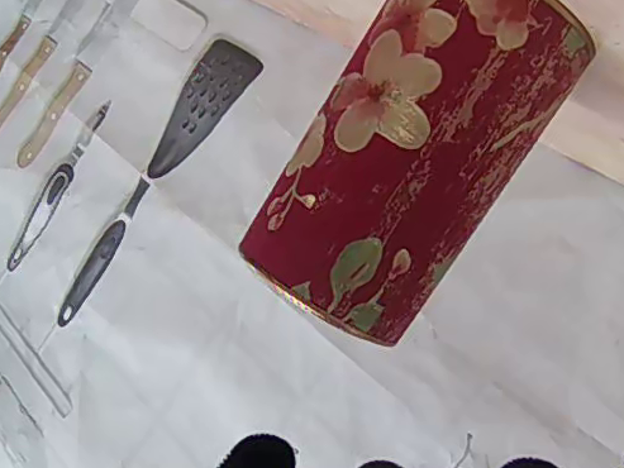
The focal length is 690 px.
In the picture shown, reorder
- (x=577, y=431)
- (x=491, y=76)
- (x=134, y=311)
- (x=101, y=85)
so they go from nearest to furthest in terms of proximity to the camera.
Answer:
(x=491, y=76)
(x=577, y=431)
(x=134, y=311)
(x=101, y=85)

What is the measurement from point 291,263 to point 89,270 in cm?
49.1

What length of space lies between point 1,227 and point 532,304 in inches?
24.45

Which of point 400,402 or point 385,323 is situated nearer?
point 385,323

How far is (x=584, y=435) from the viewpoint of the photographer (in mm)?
507

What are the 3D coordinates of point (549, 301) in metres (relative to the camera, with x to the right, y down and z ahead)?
(0.183, 0.054, 0.545)

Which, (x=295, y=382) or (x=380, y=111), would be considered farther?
(x=295, y=382)

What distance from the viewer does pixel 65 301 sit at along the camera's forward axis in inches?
29.75

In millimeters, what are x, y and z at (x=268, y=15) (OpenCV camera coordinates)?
(-45, -216, 735)

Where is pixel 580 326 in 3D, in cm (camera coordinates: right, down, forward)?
(20.3, 7.2, 53.2)

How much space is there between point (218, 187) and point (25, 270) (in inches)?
10.66

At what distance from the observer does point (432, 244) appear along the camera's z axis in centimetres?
32.8

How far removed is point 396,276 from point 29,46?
0.74 meters

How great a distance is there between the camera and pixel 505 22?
30.7 centimetres

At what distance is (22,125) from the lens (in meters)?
0.86

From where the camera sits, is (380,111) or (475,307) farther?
(475,307)

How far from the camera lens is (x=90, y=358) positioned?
71.8 centimetres

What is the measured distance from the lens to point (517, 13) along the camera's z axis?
306mm

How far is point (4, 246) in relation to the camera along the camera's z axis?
0.82 metres

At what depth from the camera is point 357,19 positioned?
55.2 centimetres

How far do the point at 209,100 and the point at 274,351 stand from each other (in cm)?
27.9

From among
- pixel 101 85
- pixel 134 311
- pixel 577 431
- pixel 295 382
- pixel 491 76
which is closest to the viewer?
pixel 491 76

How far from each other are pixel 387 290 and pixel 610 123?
0.19 metres
